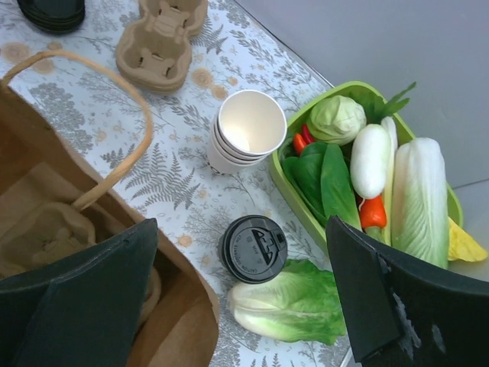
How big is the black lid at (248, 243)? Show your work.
Actual size ~ 8.9 cm
Opposite edges: (229, 224), (278, 273)
Size in the image = sqrt((278 - 229)**2 + (273 - 224)**2) = 69 px
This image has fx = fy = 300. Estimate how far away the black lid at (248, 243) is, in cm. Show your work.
Depth = focal length * actual size / size in the image = 300 * 8.9 / 69 = 38.7 cm
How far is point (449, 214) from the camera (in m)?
0.573
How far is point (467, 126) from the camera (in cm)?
53.9
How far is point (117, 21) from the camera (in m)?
0.520
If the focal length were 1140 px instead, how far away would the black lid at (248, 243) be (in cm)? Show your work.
Depth = focal length * actual size / size in the image = 1140 * 8.9 / 69 = 147.0 cm
